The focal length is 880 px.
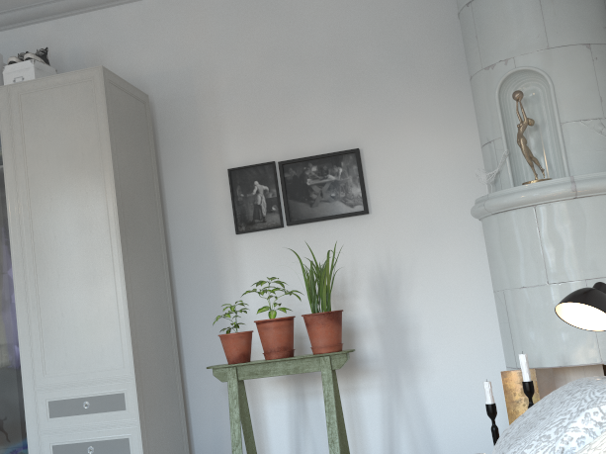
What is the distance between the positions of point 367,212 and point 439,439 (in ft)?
3.71

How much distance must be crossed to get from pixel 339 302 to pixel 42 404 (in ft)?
4.91

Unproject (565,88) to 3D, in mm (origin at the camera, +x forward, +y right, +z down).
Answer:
(3558, 1042, -552)

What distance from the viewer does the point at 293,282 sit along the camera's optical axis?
443 centimetres

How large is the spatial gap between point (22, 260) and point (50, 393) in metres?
0.60

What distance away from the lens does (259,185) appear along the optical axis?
14.7ft

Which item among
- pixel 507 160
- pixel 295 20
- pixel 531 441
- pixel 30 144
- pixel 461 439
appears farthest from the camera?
pixel 295 20

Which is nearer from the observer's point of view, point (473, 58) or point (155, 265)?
point (473, 58)

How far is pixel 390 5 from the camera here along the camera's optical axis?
14.6 feet

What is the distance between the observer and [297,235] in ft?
14.6

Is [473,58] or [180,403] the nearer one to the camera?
[473,58]

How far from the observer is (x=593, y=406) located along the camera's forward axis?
1.62m

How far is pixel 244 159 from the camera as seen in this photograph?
14.8ft

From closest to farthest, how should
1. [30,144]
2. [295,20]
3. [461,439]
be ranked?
[30,144], [461,439], [295,20]

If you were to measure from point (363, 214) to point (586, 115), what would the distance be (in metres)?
1.22

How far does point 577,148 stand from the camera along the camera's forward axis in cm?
353

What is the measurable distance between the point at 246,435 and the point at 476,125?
1.84 m

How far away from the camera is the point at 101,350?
380 cm

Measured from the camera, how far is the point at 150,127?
4.46 metres

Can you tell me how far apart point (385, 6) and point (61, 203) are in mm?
1896

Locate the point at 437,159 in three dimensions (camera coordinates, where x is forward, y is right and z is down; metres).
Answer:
(4.34, 0.65, -0.33)

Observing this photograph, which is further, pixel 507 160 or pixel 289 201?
pixel 289 201

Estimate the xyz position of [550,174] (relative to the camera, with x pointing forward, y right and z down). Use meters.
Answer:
(3.66, 1.00, -0.22)
